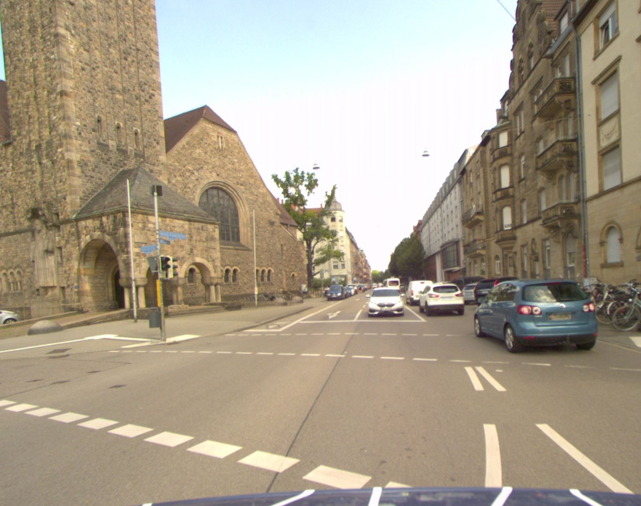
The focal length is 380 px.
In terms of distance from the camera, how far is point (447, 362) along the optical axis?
762 centimetres

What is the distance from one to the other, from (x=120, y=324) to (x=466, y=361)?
810 inches

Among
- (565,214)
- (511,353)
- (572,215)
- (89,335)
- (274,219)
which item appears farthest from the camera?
(274,219)

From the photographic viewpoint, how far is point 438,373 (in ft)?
22.2

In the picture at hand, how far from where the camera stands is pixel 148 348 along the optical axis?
14.5m

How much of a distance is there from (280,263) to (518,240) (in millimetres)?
27303

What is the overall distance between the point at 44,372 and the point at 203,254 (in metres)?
19.2

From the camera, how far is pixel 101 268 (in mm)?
29227

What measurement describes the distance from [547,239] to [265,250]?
98.4ft

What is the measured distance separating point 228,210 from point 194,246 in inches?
569

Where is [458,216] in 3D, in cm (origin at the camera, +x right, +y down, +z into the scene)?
(2106, -549, 5597)

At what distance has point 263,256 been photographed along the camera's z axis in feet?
149

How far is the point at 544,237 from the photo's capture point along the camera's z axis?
2529cm

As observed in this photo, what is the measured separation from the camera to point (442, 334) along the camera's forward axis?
39.0 feet

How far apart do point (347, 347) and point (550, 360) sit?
5241 mm

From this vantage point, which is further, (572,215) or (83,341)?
(572,215)

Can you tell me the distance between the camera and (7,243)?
33.2 m

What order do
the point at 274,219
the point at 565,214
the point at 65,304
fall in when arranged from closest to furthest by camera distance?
the point at 565,214 → the point at 65,304 → the point at 274,219

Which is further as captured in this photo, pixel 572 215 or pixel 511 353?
pixel 572 215

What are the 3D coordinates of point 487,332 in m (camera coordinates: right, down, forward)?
(4.27, 2.00, 9.04)

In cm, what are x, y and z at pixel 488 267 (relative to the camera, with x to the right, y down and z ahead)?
(1793, 146, 3824)

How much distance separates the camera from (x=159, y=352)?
12.8 meters

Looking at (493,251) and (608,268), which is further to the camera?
(493,251)
